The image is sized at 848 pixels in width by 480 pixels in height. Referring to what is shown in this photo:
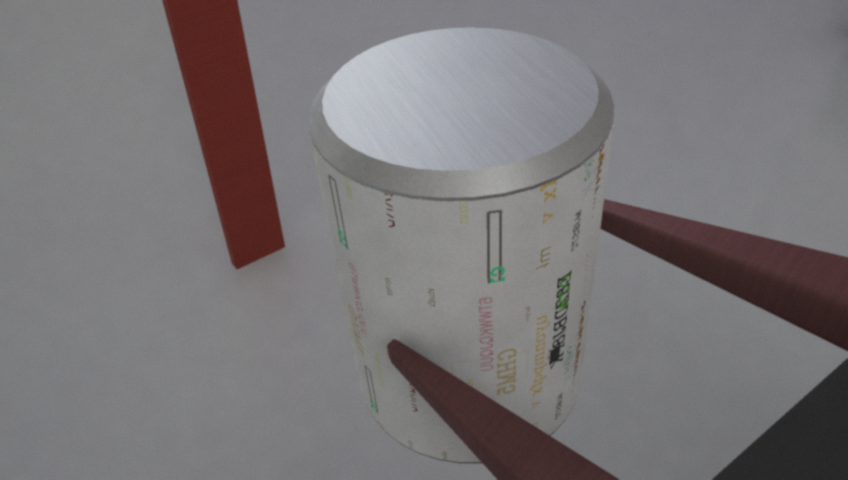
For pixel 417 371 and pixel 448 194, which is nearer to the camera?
pixel 448 194

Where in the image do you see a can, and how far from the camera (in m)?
(465, 219), 0.153 m

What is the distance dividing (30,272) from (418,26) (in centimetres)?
192.9

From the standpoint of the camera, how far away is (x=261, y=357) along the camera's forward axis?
71.58 inches

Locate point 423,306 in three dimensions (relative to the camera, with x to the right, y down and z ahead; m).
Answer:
(0.000, 0.016, 0.174)

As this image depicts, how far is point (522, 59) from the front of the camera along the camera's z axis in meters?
0.183

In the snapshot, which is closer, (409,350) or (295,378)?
(409,350)

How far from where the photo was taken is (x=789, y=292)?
0.612 feet

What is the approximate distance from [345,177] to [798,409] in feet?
1.753

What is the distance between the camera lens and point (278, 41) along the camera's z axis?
316.7 centimetres

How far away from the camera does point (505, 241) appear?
159mm

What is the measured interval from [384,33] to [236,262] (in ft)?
5.122

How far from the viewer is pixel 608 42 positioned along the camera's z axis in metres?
3.098

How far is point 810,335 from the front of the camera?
1.837 metres

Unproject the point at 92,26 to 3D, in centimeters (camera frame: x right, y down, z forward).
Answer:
(-152.2, -98.0, 332.2)

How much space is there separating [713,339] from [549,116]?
1835 millimetres

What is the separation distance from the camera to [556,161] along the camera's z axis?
153mm

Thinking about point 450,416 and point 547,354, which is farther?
point 547,354
